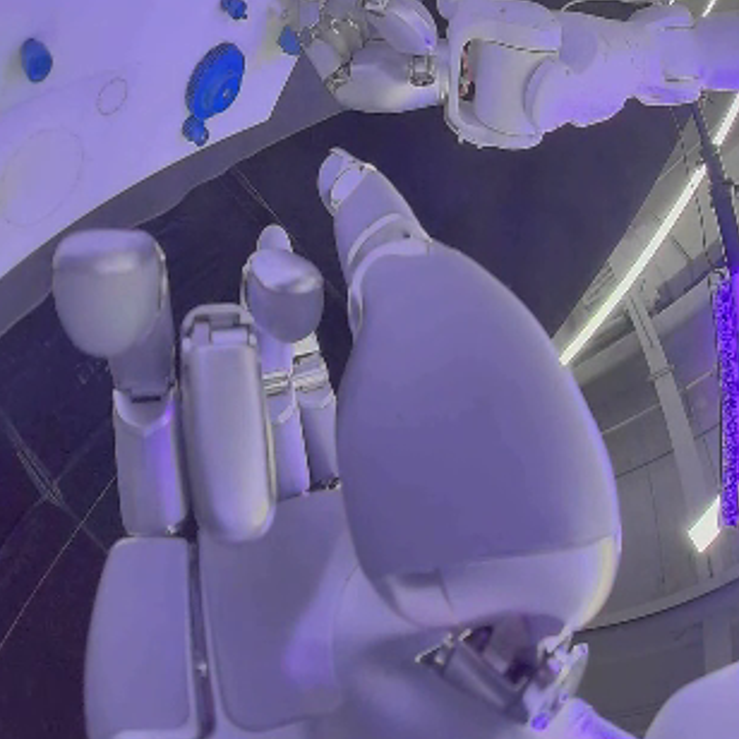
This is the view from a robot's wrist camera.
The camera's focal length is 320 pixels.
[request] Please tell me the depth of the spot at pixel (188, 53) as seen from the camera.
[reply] 6.6 in or so.
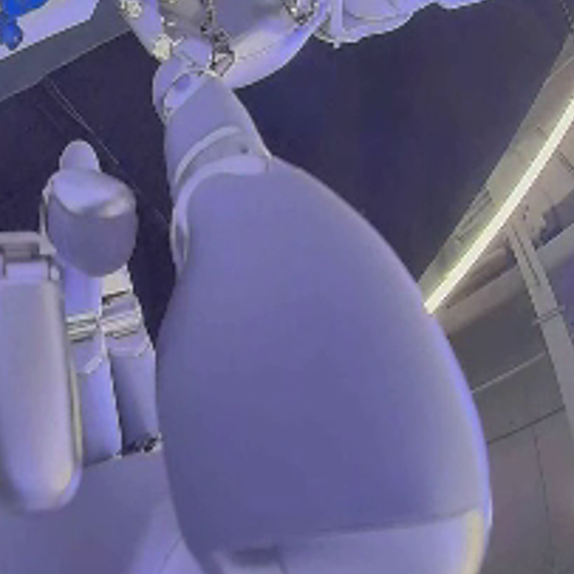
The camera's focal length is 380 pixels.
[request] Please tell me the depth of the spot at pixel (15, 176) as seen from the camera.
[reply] 25.4 in or so.
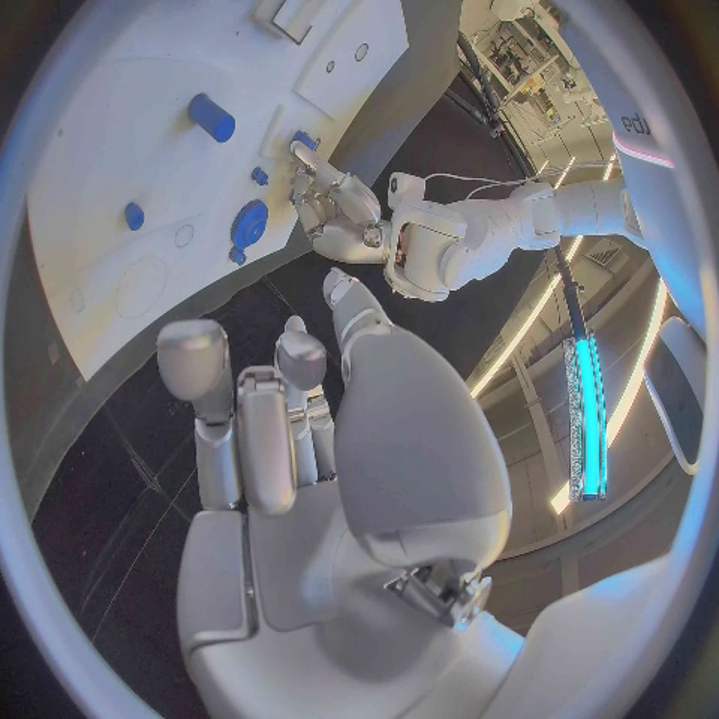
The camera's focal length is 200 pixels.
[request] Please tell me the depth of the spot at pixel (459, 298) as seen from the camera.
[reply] 42.2 in or so.
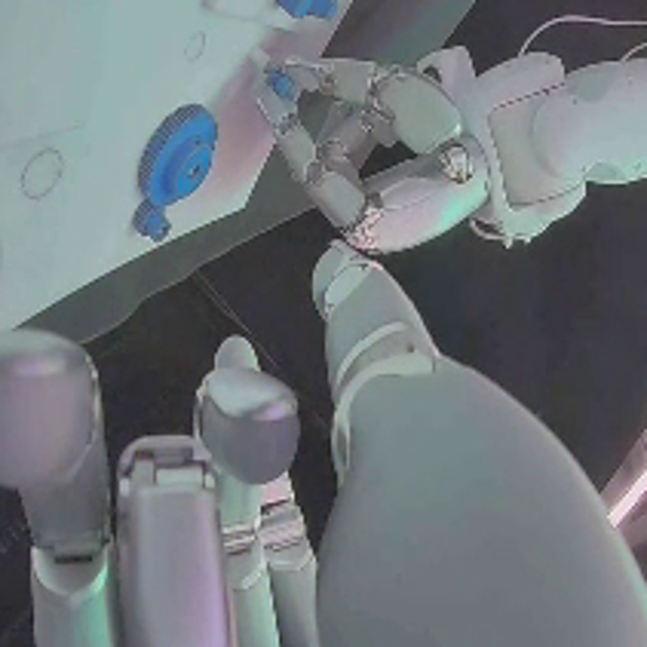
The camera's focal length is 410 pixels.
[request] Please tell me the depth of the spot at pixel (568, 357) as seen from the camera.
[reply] 41.2 in or so.
